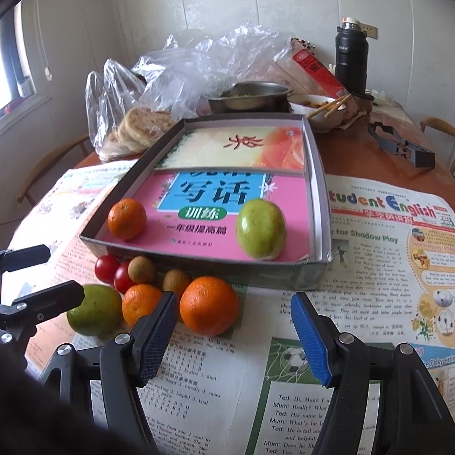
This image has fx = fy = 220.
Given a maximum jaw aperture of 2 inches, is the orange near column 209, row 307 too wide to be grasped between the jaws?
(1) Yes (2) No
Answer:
(2) No
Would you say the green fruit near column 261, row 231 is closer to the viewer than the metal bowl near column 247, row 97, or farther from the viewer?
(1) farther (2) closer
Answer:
(2) closer
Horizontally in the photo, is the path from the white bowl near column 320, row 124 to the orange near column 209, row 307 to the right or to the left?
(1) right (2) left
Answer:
(2) left
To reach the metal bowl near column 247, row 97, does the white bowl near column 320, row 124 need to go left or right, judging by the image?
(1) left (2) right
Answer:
(1) left
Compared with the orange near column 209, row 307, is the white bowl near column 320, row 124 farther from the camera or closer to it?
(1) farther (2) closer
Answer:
(1) farther
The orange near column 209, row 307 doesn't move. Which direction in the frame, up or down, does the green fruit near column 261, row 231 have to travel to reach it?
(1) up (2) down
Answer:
(2) down
